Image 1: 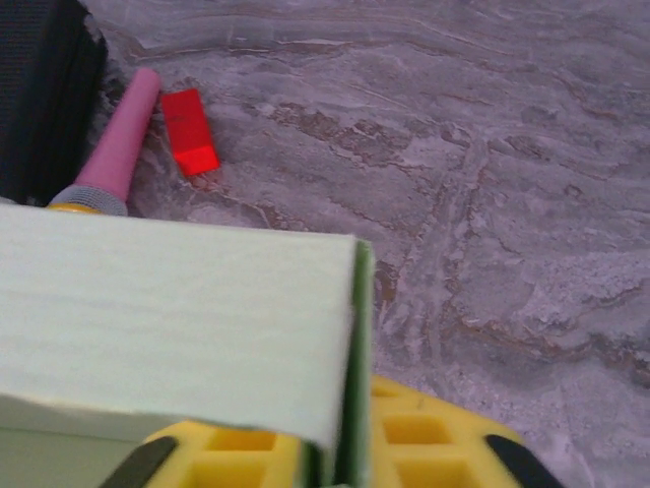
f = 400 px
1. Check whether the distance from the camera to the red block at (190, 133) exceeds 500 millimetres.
no
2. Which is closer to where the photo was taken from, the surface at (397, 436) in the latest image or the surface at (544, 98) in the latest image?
surface at (397, 436) in the latest image
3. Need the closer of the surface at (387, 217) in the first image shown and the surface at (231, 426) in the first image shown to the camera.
surface at (231, 426) in the first image shown
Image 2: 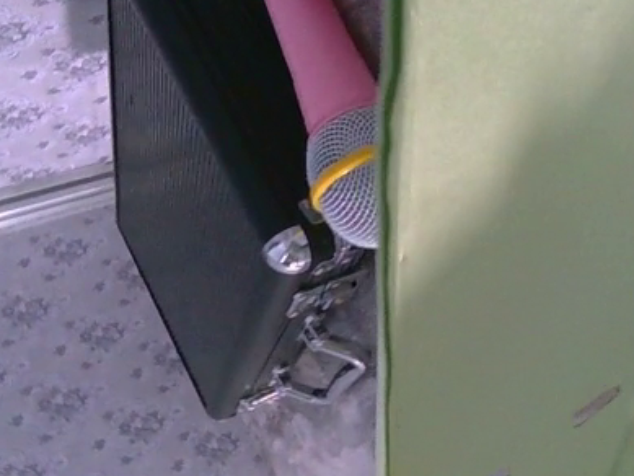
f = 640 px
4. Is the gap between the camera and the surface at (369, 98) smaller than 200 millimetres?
no
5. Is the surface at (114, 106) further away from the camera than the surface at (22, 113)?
no
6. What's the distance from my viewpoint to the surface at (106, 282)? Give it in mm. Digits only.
787
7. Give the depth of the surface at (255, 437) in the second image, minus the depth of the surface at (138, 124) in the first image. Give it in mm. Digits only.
424
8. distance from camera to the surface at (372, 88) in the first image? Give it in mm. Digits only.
359
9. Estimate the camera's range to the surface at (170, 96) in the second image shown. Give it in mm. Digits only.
323
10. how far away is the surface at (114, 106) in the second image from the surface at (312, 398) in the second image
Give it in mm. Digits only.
235
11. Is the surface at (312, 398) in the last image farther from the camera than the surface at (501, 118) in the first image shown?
yes
